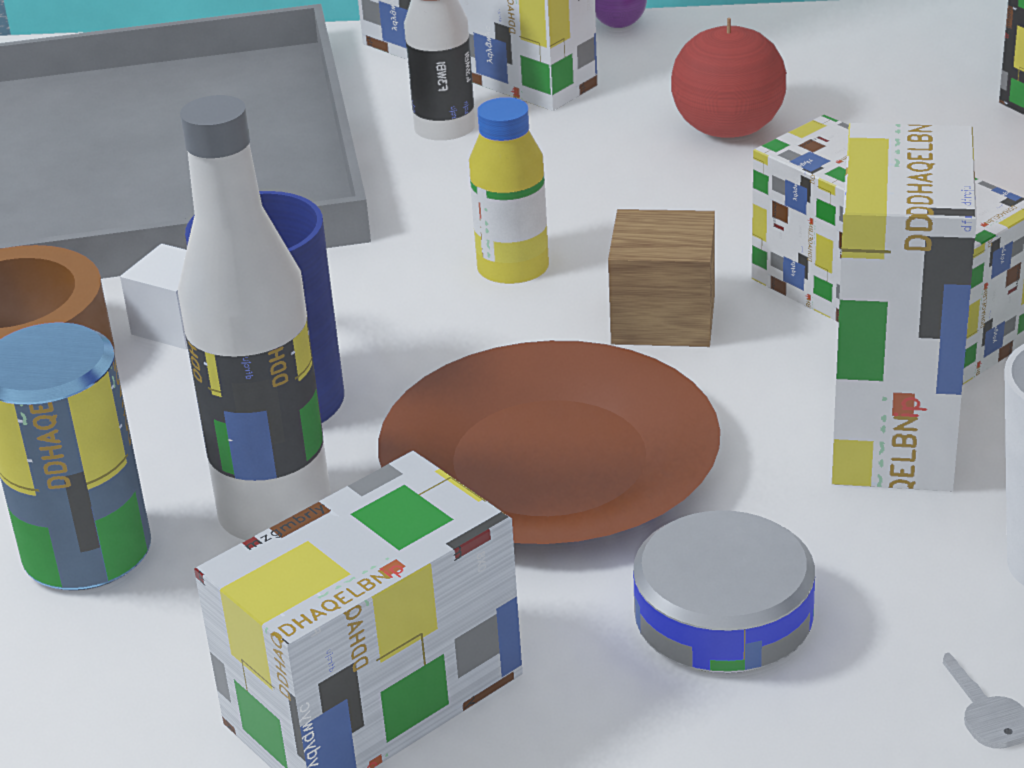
The point at column 436, row 153 sits 1.4 m from the camera.
The key at column 988, row 712 sits 0.9 m from the camera.
The can at column 724, row 591 lies at roughly 0.9 m from the camera.
